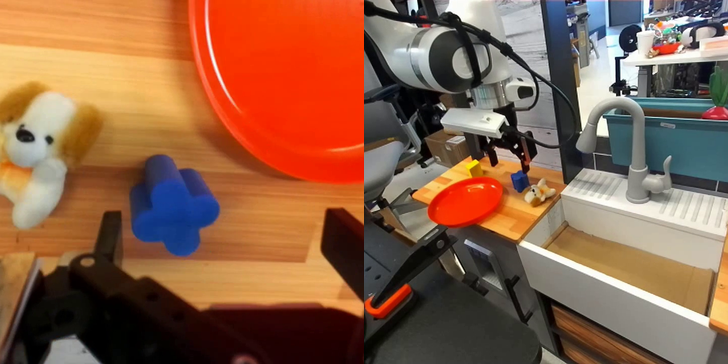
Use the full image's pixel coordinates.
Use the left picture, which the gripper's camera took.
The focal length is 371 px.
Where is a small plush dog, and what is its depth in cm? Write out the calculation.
Pixel: (35, 146)
Endpoints: (3, 195), (62, 94)
Apparent size = √((62 − 3)² + (195 − 94)²) = 117 px
Physical size ≈ 5.7 cm
Distance = focal length × physical size / apparent size = 371 × 5.7 / 117 = 18.1 cm
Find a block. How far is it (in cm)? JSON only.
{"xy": [176, 209], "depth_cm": 17.0}
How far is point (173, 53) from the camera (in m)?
0.187
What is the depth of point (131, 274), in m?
0.235
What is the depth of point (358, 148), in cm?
20.9
